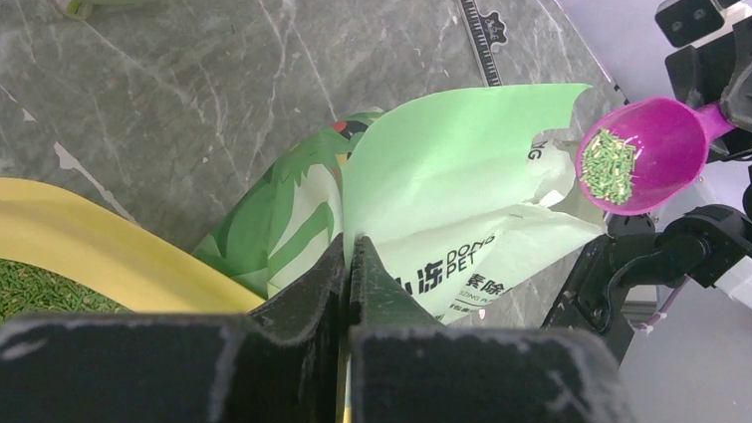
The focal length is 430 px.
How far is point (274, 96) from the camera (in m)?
0.382
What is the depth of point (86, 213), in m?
0.220
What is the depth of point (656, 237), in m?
0.499
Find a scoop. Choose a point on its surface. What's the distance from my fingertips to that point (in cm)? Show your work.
Where the fingertips would meet: at (354, 242), depth ≈ 14.9 cm
Scoop: at (670, 129), depth ≈ 27.0 cm
Ahead = object depth - fingertip depth = 27.0 - 14.9 = 12.1 cm
Right of the fingertips ≈ 19.5 cm
Down from the fingertips ≈ -5.7 cm
Total distance = √(ahead² + right² + down²) = √(12.1² + 19.5² + (-5.7)²) = 23.6 cm
